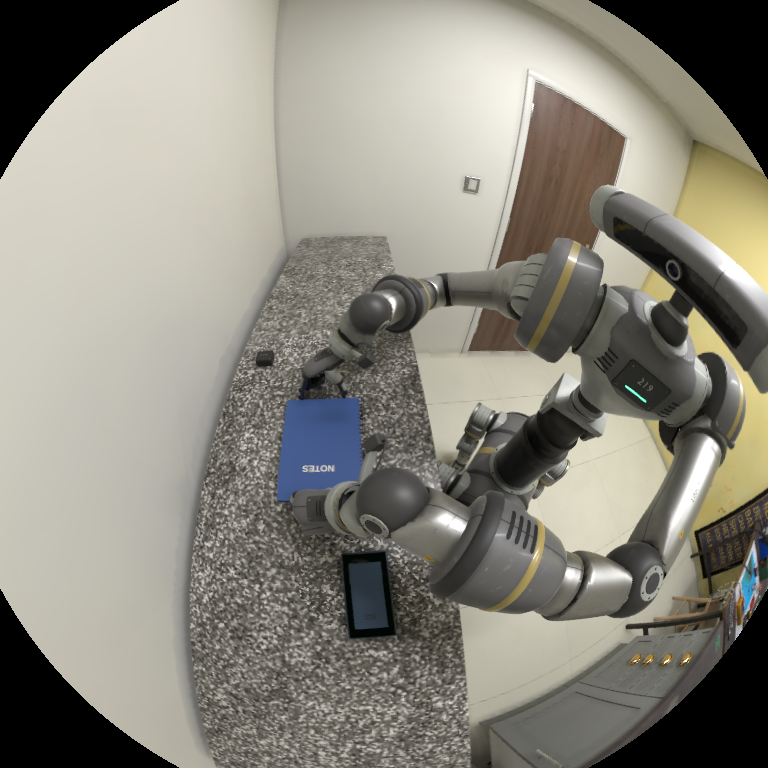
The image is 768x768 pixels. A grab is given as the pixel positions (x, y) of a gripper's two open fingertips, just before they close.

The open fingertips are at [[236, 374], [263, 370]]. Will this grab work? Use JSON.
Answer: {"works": false, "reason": "misses"}

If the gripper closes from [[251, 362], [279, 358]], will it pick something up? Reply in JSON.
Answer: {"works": true}

